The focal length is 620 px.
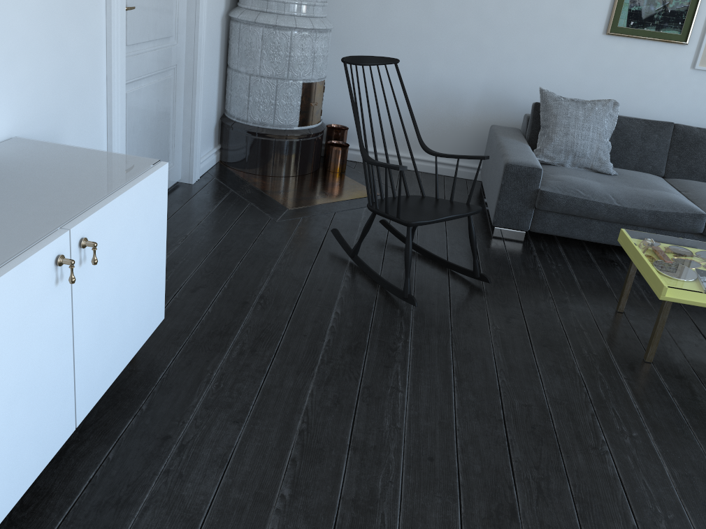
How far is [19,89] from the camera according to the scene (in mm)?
2062

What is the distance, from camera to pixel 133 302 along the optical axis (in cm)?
201

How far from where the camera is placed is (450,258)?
341cm

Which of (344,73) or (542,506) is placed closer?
(542,506)

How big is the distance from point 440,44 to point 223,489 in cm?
353

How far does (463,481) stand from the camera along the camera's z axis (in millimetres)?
1972

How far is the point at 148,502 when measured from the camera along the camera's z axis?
1756 millimetres

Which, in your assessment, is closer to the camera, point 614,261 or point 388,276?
point 388,276

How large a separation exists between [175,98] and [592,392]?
2.70m

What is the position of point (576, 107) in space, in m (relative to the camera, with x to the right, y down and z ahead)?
(1.45, -1.01, 3.90)

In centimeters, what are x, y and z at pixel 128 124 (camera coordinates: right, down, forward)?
(-113, -70, 303)

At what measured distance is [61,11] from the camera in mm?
2192

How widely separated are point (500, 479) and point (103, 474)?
1.17 m

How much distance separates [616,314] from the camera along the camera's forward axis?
3.06 m

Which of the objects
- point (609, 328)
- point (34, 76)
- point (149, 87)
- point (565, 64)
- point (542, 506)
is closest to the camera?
point (542, 506)

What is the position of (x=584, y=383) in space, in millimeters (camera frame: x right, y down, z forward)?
(920, 468, 2526)

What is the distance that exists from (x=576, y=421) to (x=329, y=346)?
0.95 meters

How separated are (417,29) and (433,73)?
34cm

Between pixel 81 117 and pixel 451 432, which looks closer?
pixel 451 432

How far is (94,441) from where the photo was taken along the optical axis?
1.92 metres

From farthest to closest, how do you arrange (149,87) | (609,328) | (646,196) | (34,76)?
1. (646,196)
2. (149,87)
3. (609,328)
4. (34,76)

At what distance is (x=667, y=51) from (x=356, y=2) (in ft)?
7.34

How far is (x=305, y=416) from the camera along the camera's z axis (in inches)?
84.1
